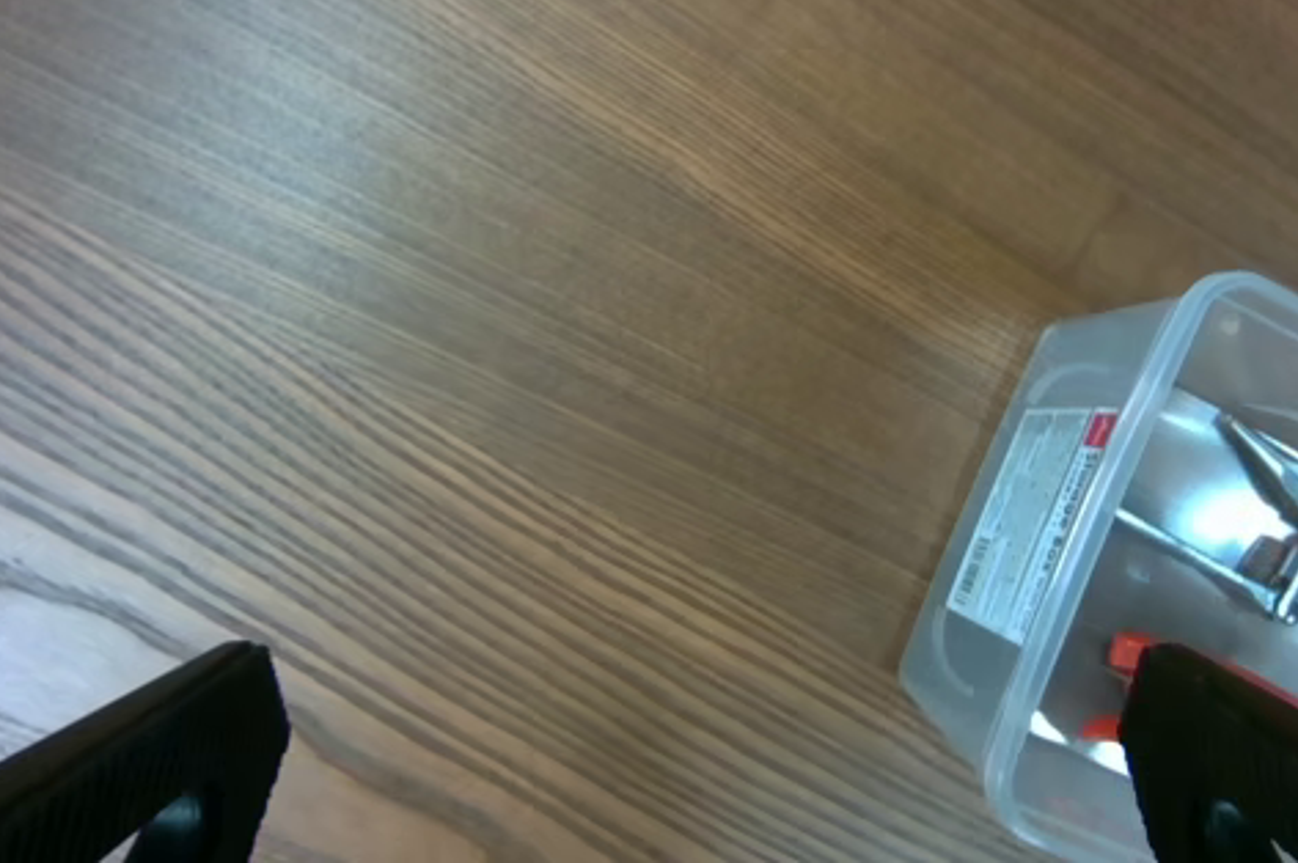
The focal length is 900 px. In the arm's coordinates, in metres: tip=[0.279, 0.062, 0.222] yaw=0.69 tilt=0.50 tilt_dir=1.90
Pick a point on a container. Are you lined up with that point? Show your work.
Container: at (1054, 578)
Spot straight below the gripper: (584, 468)
Gap right in the image ≈ 0.133 m
Gap up in the image ≈ -0.026 m
Image right, in the arm's axes = (cos(yaw), sin(yaw)) = (cos(0.69), sin(0.69)) = (0.771, 0.637)
Image up, in the arm's axes = (-sin(yaw), cos(yaw)) = (-0.637, 0.771)
Move = gap right × image right + gap up × image up = 0.133 × (0.771, 0.637) + (-0.026) × (-0.637, 0.771) = (0.119, 0.065) m
Target = tip + move = (0.279, 0.062) + (0.119, 0.065) = (0.398, 0.127) m
Distance to move = √(0.119² + 0.065²) = 0.136 m
Lined up (within 0.02 m)? 0.136 ≥ 0.02, so no
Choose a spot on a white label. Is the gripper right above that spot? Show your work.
White label: at (1043, 482)
Spot straight below the gripper: (584, 468)
Gap right in the image ≈ 0.150 m
Gap up in the image ≈ -0.001 m
Image right, in the arm's axes = (cos(yaw), sin(yaw)) = (cos(0.69), sin(0.69)) = (0.771, 0.637)
Image up, in the arm's axes = (-sin(yaw), cos(yaw)) = (-0.637, 0.771)
Move = gap right × image right + gap up × image up = 0.150 × (0.771, 0.637) + (-0.001) × (-0.637, 0.771) = (0.116, 0.095) m
Target = tip + move = (0.279, 0.062) + (0.116, 0.095) = (0.395, 0.157) m
Distance to move = √(0.116² + 0.095²) = 0.150 m
Lined up (within 0.02 m)? 0.150 ≥ 0.02, so no
